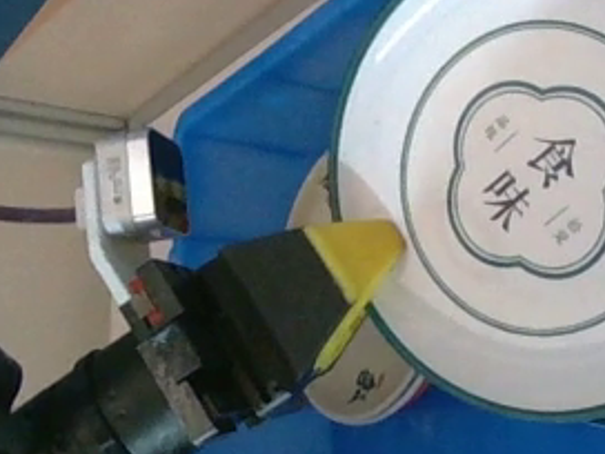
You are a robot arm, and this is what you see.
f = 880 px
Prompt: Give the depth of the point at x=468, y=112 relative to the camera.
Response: The depth is 34.2 cm.

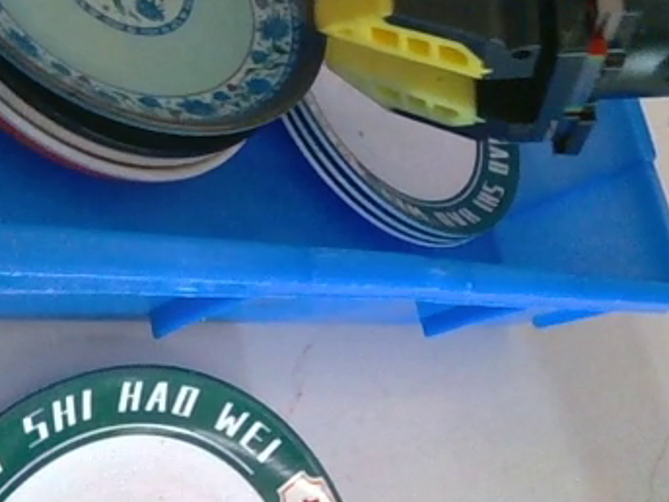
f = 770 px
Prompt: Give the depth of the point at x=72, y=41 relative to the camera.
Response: The depth is 23.9 cm.

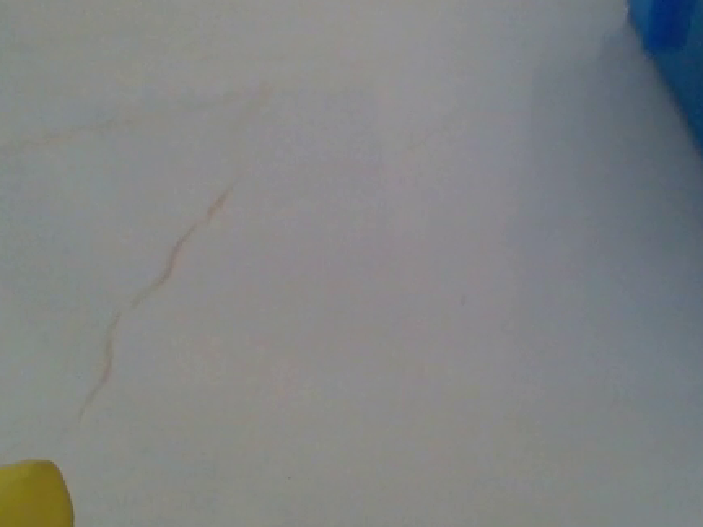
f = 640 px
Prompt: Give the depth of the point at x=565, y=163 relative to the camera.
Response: The depth is 22.4 cm.

